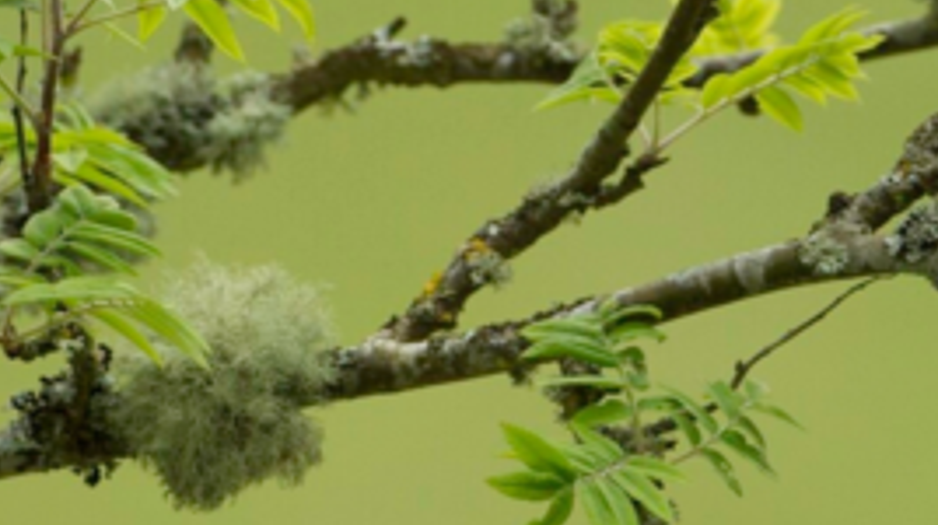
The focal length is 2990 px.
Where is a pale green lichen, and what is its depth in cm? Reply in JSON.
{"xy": [232, 386], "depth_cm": 121.8}
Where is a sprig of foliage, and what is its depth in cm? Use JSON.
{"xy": [733, 89], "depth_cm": 122.4}
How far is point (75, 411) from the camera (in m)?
1.20
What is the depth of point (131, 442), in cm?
120.8
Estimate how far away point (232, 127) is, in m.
1.47
